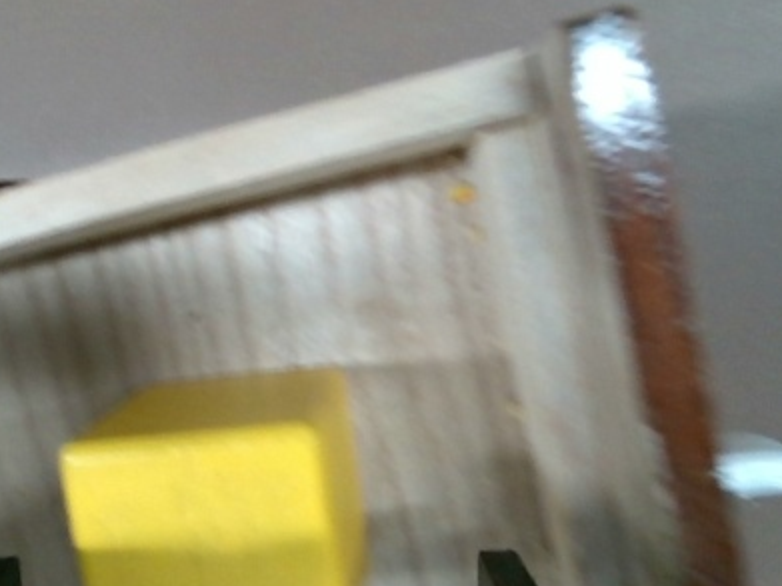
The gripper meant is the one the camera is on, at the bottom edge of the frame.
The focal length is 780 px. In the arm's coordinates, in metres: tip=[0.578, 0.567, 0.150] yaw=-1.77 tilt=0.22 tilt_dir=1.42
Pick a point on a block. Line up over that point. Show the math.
Block: pixel (221, 525)
Where the gripper would land: (252, 568)
Offset right in the image ≈ 0.003 m
Offset up in the image ≈ 0.022 m
Image right, in the arm's axes = (cos(yaw), sin(yaw)) = (cos(-1.77), sin(-1.77)) = (-0.198, -0.980)
Image up, in the arm's axes = (-sin(yaw), cos(yaw)) = (0.980, -0.198)
Move = offset right × image right + offset up × image up = 0.003 × (-0.198, -0.980) + 0.022 × (0.980, -0.198) = (0.021, -0.007) m
New position = tip + move = (0.578, 0.567) + (0.021, -0.007) = (0.599, 0.560) m
Distance to move = √(0.021² + (-0.007)²) = 0.022 m
Lined up already (within 0.02 m)? 0.022 ≥ 0.02, so no
